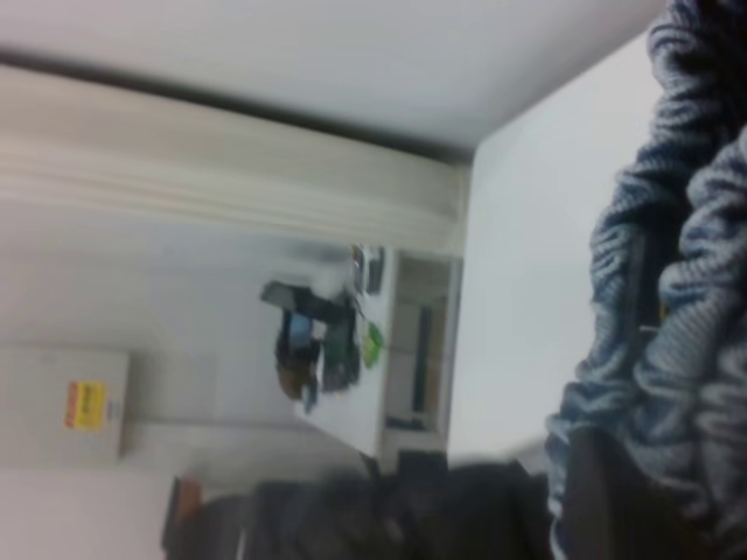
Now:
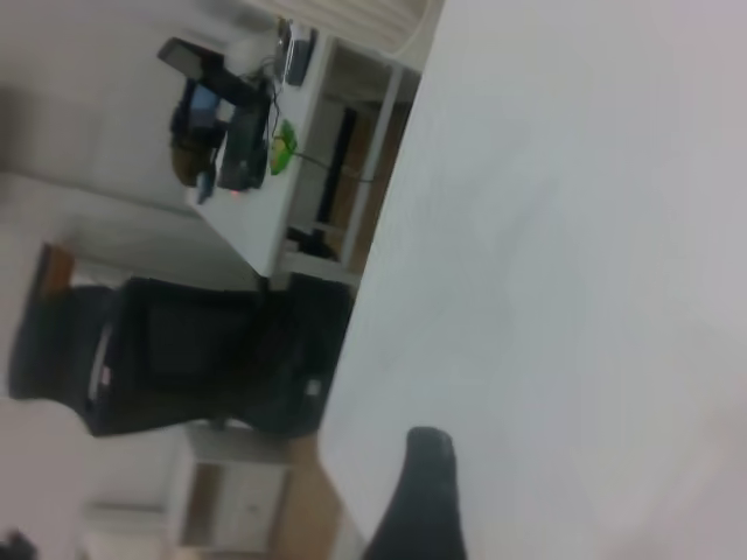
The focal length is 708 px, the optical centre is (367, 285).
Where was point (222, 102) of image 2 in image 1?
[314, 322]
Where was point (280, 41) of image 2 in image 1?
[356, 263]
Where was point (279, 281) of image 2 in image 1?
[388, 464]
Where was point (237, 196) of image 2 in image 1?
[339, 396]
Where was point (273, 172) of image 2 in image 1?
[367, 366]
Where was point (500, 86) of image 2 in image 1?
[513, 252]
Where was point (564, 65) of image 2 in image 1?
[548, 230]
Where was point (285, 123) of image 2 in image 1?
[370, 325]
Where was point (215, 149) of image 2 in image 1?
[313, 363]
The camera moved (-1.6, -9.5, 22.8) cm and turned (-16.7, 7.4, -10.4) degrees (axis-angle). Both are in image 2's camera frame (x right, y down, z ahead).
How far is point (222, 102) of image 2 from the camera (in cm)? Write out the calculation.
Same point in image 1: (314, 322)
Lens distortion: small
Without the rotation = (314, 322) rotated by (16.7, -7.4, 10.4) degrees = (231, 92)
Disparity in y = 92 - 102 = -10 px
Pixels from centre = 92 - 285 = -193 px
Depth = (focal length * move down - pixels from centre * move ahead) / disparity = (708 * (-9.5) - (-193) * 22.8) / (-10) = (-6726 - (-4400.4)) / (-10) = -2325.6 / (-10) = 232.6 cm
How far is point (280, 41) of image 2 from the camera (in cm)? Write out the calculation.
Same point in image 1: (356, 263)
Lens distortion: small
Without the rotation = (356, 263) rotated by (16.7, -7.4, 10.4) degrees = (285, 37)
Disparity in x = 285 - 280 = 5 px, too small to triangulate
Estimated depth ~ 162.2 cm
